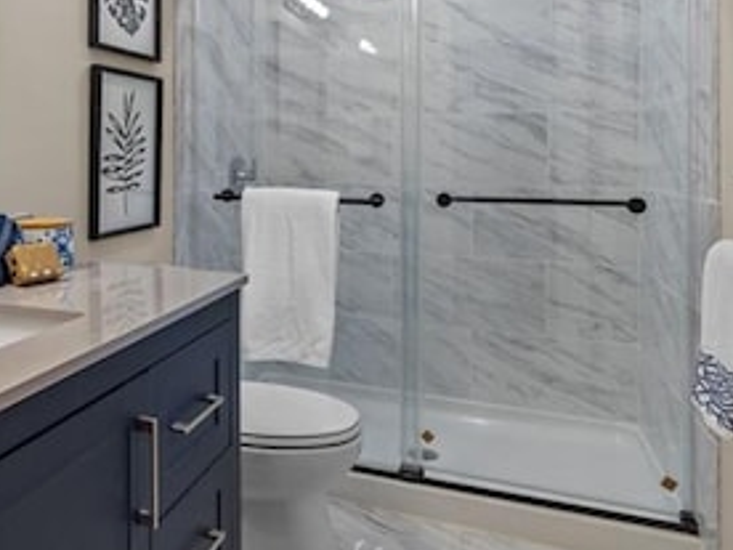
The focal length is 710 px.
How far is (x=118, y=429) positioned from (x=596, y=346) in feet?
7.35

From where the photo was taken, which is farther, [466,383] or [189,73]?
[466,383]

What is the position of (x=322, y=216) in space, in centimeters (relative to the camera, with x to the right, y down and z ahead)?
(-16, -20, 237)

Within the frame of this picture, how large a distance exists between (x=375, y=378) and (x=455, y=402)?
30 centimetres

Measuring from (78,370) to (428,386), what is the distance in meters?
2.05

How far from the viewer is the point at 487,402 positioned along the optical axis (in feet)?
9.64

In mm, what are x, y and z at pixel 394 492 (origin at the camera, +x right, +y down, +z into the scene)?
(51, 672, 2482)

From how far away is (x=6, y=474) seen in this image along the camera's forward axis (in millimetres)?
738

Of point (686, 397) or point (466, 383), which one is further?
point (466, 383)

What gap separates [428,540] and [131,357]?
5.14ft

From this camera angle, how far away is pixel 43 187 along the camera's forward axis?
1615mm

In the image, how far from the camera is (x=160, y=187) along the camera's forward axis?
218 cm

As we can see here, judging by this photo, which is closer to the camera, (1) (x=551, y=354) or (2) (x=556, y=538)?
(2) (x=556, y=538)

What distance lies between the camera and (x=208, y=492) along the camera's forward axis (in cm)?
131

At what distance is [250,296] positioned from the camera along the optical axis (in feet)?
7.92

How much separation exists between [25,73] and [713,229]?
1.78 metres

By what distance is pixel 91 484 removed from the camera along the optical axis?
0.91 meters

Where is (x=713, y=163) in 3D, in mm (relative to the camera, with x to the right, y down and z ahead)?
(854, -310, 2080)

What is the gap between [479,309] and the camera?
9.50 feet

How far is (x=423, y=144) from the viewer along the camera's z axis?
2.62 metres

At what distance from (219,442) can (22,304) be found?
449mm
